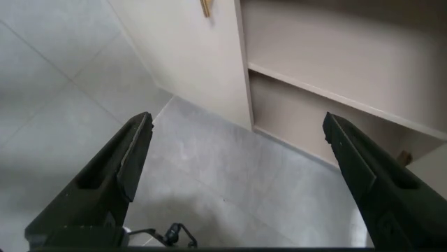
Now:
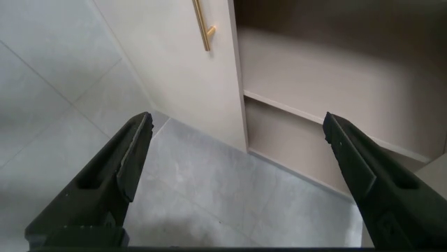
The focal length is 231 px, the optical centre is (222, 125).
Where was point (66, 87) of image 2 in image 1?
[63, 62]
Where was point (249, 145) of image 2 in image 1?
[255, 124]
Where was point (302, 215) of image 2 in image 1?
[307, 195]
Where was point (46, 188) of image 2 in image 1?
[52, 165]
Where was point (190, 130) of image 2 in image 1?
[194, 108]
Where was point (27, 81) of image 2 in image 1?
[22, 55]
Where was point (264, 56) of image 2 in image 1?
[271, 26]
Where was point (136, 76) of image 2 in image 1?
[137, 51]
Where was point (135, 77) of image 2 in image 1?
[135, 52]
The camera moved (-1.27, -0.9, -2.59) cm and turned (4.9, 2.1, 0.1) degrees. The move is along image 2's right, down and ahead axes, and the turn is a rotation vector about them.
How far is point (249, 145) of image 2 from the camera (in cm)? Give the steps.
Same point in image 1: (255, 124)
Lens distortion: small
Corrected for the turn = (255, 124) rotated by (-4.9, -2.1, -0.1) degrees = (247, 144)
Disparity in x = 247 - 249 = -2 px, too small to triangulate
Depth by eye ≈ 75.0 cm
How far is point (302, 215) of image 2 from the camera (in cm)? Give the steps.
Same point in image 1: (307, 195)
Lens distortion: small
Corrected for the turn = (307, 195) rotated by (-4.9, -2.1, -0.1) degrees = (300, 216)
Disparity in x = 300 - 302 = -2 px, too small to triangulate
Depth by eye ≈ 72.3 cm
